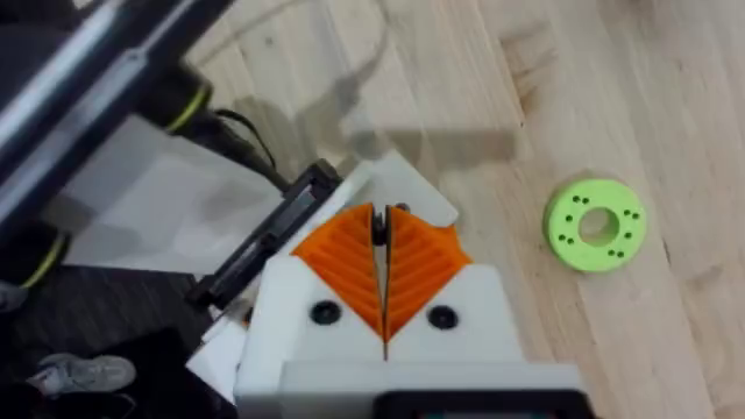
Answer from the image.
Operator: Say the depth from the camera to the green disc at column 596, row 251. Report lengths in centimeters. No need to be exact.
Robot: 40 cm.
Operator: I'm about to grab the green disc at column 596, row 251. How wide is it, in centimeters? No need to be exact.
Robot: 9 cm.
